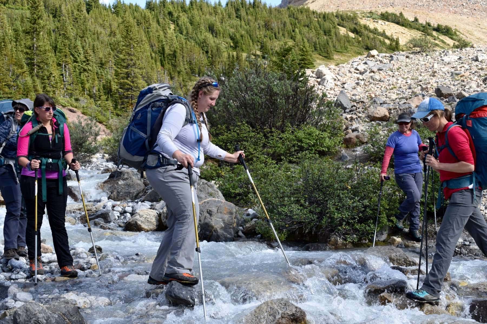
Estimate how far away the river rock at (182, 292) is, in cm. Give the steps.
Endpoints: (164, 293), (195, 293)
Actual span ≈ 31.4 cm
Apparent span = 195 - 164 = 31 px
Focal length ≈ 410 px
Depth = focal length · actual span / apparent span = 410 · 31.4 / 31 = 415.3 cm
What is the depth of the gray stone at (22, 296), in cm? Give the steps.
Endpoints: (13, 295), (32, 298)
Actual span ≈ 21.7 cm
Apparent span = √((32 - 13)² + (298 - 295)²) = 19 px
Depth = focal length · actual span / apparent span = 410 · 21.7 / 19 = 468.3 cm
